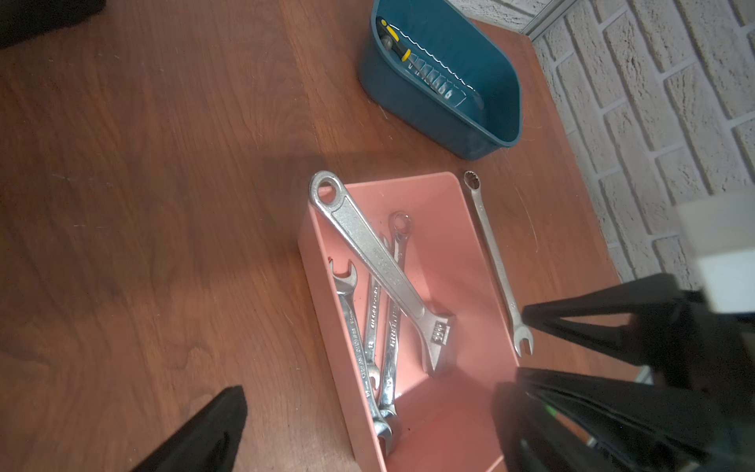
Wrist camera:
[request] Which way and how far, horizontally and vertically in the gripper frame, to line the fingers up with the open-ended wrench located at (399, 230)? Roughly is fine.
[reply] right 1 inch and down 2 inches
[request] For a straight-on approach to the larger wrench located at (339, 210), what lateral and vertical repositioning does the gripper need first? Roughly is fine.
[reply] 1 inch left, 1 inch up
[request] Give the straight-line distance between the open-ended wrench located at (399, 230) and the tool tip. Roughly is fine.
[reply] roughly 9 inches
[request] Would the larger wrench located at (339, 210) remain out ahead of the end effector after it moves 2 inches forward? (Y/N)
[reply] Y
